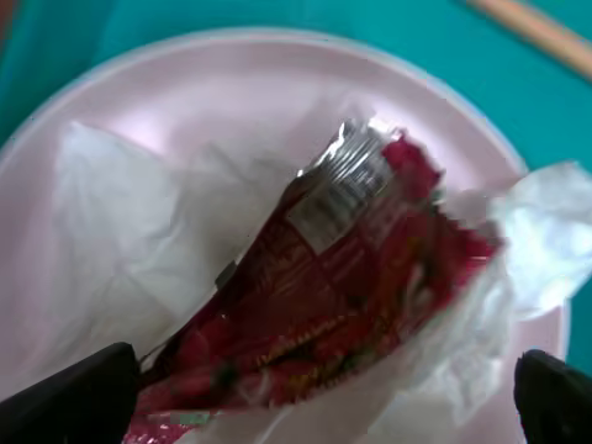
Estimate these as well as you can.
How far off is the plate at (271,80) from the hand's fingertips?
Answer:
I'd put it at 7.9 cm.
For alignment with the thin wooden chopstick, how should the TCP move across and up or down in its own frame?
Answer:
Adjust 6.6 cm to the right and 7.4 cm up.
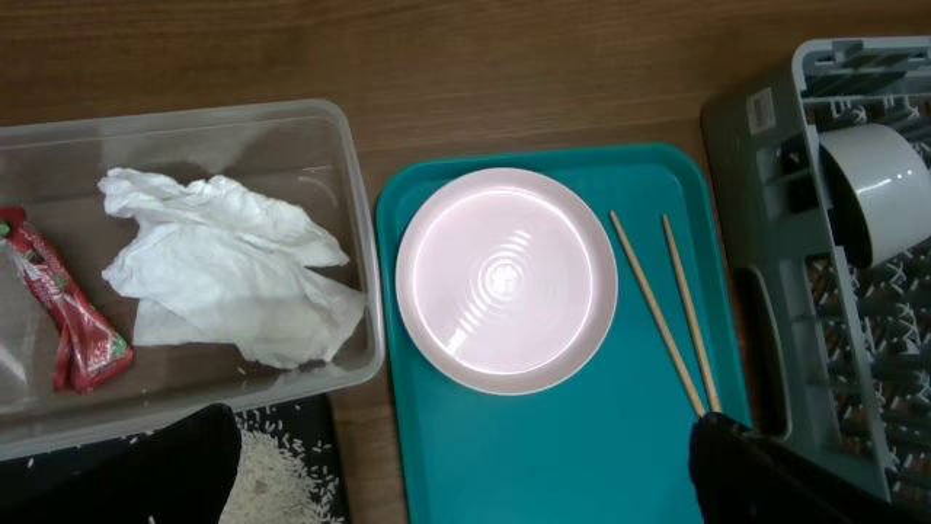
How far off is the plate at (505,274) from the hand's fingertips?
Answer:
I'd put it at 31.2 cm.
